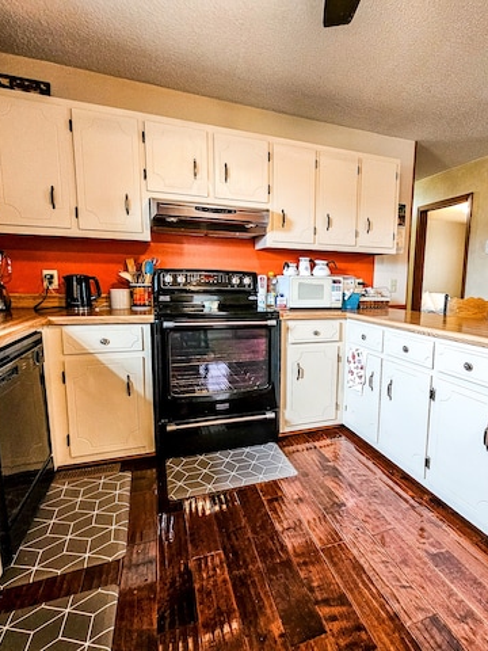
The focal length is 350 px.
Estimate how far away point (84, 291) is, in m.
2.270
